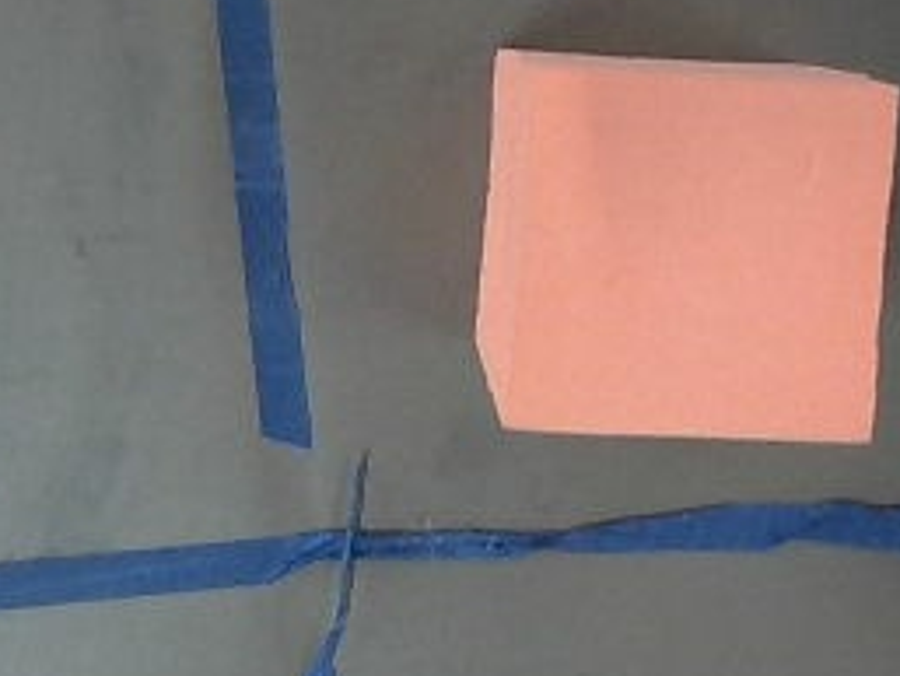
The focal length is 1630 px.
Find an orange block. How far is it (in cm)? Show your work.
Location: (688, 208)
Opposite edges: (672, 437), (698, 63)
Apparent size = sqrt((698 - 672)^2 + (437 - 63)^2) = 375 px
Actual size ≈ 6.2 cm
Depth = focal length * actual size / apparent size = 1630 * 6.2 / 375 = 26.9 cm
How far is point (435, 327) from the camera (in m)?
0.324
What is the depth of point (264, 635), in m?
0.333
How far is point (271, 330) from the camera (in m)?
0.322
